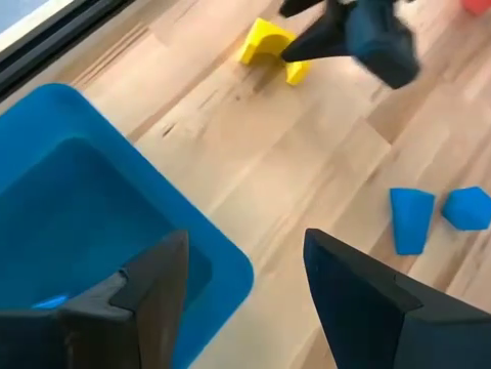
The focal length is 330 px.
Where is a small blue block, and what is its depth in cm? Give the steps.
Pixel: (411, 201)
Edge pixels: (412, 189), (412, 254)
Apparent size = 254 − 189 = 65 px
Real size ≈ 6.4 cm
Depth = focal length × real size ÷ apparent size = 330 × 6.4 ÷ 65 = 32.5 cm
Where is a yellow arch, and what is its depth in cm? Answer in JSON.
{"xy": [268, 40], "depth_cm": 30.5}
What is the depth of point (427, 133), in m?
0.35
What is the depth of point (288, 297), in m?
0.29
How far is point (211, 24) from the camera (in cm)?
31.9
